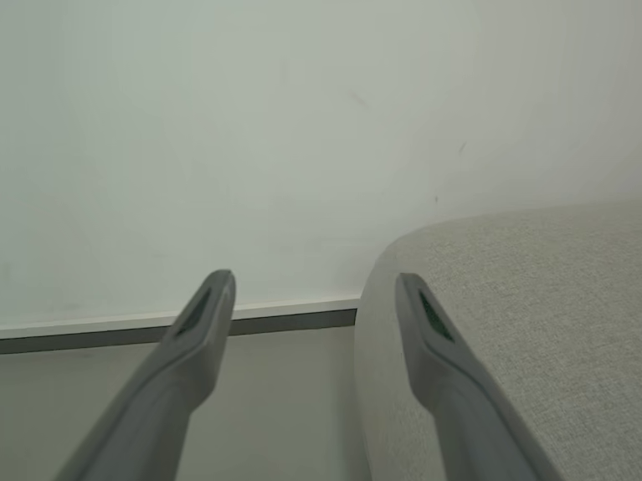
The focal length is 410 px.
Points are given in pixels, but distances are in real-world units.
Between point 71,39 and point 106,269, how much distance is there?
364mm

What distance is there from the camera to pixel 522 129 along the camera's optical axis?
629 millimetres

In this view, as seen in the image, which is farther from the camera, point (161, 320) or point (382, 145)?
point (161, 320)

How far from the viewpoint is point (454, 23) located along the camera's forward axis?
55.5 cm

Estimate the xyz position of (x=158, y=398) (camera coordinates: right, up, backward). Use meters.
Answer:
(-0.029, -0.029, -0.072)

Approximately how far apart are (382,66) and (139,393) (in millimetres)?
586

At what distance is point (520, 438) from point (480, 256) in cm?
32.0

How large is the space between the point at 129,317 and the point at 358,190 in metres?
0.489

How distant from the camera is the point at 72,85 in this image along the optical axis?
1.868 feet

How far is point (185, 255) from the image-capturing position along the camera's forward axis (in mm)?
707

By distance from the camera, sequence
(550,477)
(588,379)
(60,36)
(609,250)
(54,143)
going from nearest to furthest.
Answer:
(550,477), (588,379), (609,250), (60,36), (54,143)

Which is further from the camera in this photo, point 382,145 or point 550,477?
point 382,145

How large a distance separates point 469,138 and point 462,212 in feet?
0.416

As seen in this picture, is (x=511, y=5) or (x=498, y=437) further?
(x=511, y=5)

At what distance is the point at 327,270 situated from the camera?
29.05 inches

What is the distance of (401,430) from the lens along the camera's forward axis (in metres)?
0.299

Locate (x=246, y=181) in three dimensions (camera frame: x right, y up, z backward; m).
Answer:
(-0.117, 0.093, -0.649)

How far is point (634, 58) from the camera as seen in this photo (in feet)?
1.908

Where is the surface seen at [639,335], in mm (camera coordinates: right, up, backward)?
(202, -60, -250)

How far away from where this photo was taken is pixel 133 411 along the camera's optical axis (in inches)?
2.69

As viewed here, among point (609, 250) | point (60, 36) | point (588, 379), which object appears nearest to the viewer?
point (588, 379)

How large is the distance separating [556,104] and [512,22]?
143 mm

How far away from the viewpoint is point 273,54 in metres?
0.564
